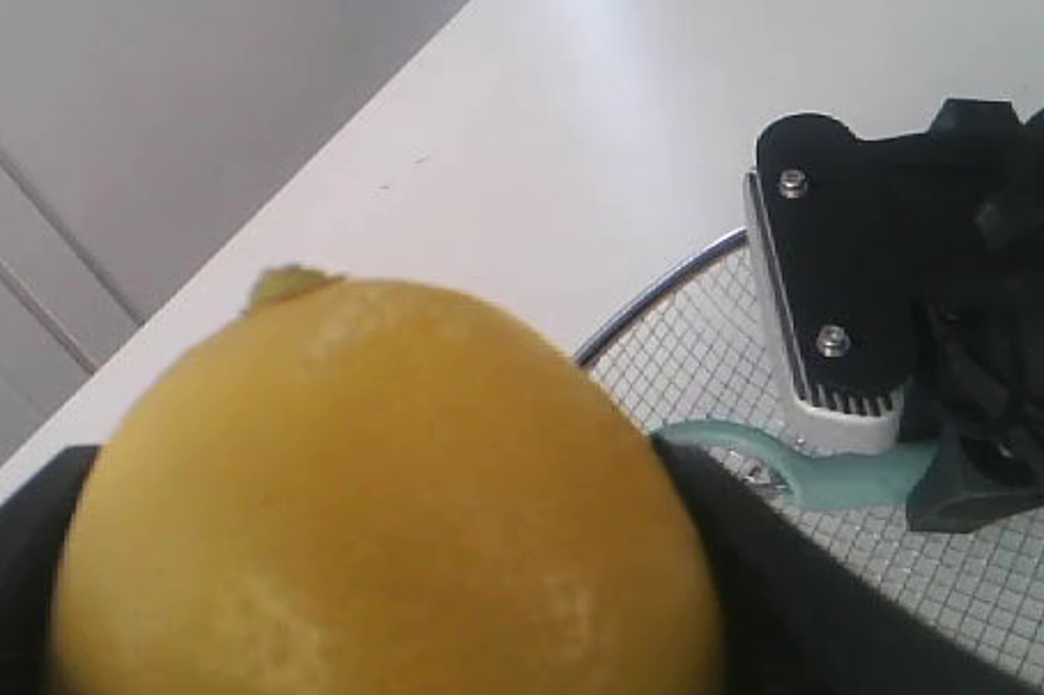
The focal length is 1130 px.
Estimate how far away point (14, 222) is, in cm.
100.6
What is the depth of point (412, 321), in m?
0.096
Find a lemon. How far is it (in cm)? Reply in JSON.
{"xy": [382, 571], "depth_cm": 7.9}
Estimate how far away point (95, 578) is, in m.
0.087
